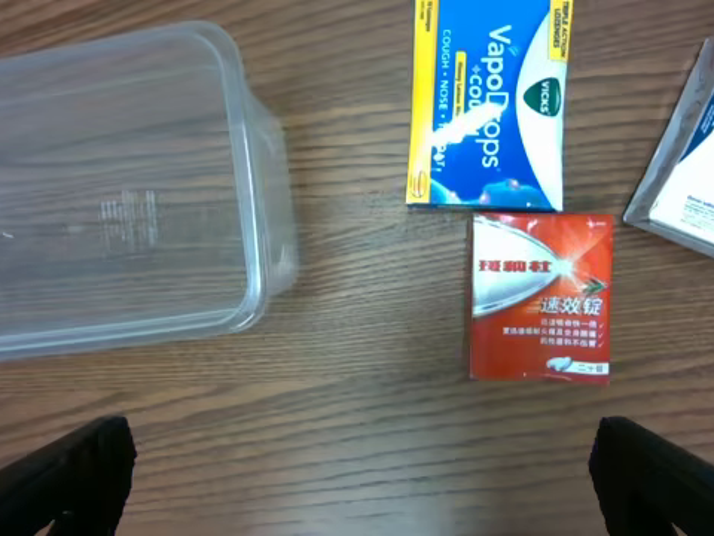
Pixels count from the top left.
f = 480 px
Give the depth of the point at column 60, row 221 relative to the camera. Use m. ~0.323 m
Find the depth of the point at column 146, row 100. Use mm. ~311 mm
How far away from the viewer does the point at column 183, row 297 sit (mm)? ~312 mm
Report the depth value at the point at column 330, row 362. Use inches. ~11.8 in
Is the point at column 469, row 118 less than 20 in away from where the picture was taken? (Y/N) Y
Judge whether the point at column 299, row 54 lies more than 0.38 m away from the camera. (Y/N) N
